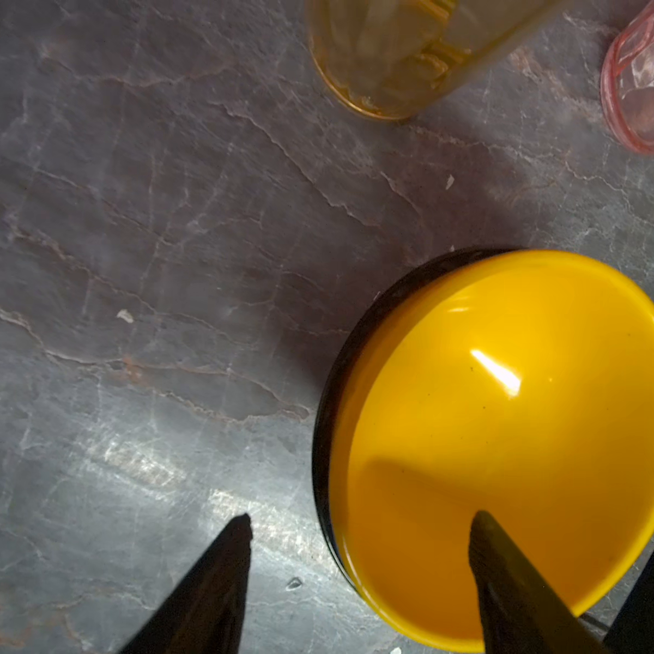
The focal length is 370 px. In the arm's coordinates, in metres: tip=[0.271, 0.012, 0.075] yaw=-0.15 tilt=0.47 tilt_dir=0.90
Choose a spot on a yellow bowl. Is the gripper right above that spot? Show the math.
Yellow bowl: pixel (508, 400)
Going straight down, the gripper lands at: (357, 537)
Gap right in the image ≈ 0.071 m
Gap up in the image ≈ 0.020 m
Image right, in the arm's axes = (cos(yaw), sin(yaw)) = (cos(-0.15), sin(-0.15)) = (0.989, -0.149)
Image up, in the arm's axes = (-sin(yaw), cos(yaw)) = (0.149, 0.989)
Move = gap right × image right + gap up × image up = 0.071 × (0.989, -0.149) + 0.020 × (0.149, 0.989) = (0.073, 0.009) m
New position = tip + move = (0.271, 0.012) + (0.073, 0.009) = (0.344, 0.021) m
Length of the move = √(0.073² + 0.009²) = 0.074 m
Lined up (within 0.02 m)? 0.074 ≥ 0.02, so no
